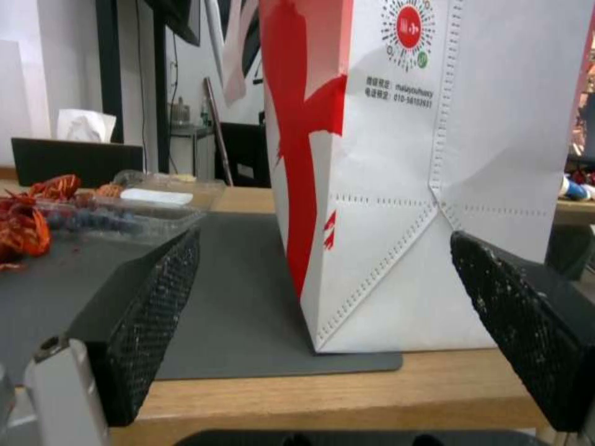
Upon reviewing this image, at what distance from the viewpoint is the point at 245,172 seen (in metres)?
2.606

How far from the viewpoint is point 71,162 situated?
0.662 m

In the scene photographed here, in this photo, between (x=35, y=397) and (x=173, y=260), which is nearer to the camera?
(x=35, y=397)

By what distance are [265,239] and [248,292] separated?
157mm

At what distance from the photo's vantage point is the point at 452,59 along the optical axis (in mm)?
212

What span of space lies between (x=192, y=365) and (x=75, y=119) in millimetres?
691

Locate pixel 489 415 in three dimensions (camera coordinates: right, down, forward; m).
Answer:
(0.132, 0.099, 0.201)

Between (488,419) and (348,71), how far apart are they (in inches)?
7.95

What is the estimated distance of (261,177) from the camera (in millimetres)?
2515

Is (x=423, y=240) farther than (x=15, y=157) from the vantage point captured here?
No

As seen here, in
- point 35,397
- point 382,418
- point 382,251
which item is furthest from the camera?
point 382,251

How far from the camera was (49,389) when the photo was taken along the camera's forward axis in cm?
6.3

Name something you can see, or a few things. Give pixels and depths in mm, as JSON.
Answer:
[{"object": "takeout bag", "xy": [434, 186], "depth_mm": 227}]

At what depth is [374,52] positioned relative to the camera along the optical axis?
0.201 metres

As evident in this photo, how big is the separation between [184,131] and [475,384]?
1.773 metres

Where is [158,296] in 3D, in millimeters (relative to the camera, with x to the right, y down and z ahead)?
(-41, 16, 87)

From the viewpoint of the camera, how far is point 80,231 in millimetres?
408

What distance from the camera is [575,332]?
6.8 centimetres
